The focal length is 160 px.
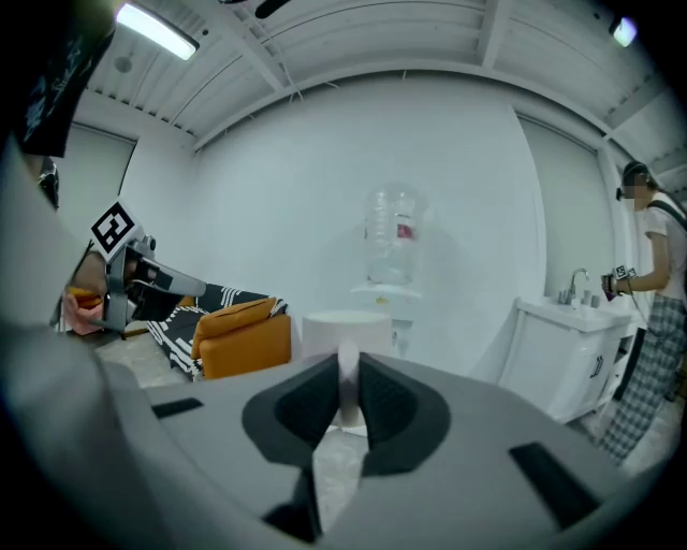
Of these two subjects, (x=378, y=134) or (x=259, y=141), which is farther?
(x=259, y=141)

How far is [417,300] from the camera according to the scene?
58.8cm

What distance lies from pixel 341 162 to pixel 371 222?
70.7cm

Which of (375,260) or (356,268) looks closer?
(375,260)

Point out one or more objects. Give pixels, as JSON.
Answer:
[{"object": "handle", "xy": [350, 388]}]

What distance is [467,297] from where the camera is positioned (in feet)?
2.773

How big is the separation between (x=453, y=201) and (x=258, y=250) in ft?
5.044

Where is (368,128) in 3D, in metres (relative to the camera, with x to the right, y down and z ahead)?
(0.176, -1.129, 1.017)

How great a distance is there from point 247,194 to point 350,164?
106.3 cm

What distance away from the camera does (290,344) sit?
1.228 meters

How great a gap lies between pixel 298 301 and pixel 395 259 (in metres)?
0.825

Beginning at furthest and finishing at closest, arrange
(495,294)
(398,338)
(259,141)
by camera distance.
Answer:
(259,141) > (495,294) > (398,338)

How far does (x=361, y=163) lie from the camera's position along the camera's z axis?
40.83 inches

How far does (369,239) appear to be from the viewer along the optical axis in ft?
2.391

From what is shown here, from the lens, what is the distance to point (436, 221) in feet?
2.955

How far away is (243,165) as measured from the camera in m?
1.434

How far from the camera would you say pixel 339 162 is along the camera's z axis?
1.086 m

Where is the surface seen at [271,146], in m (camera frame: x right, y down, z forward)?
(-0.762, -1.278, 1.316)
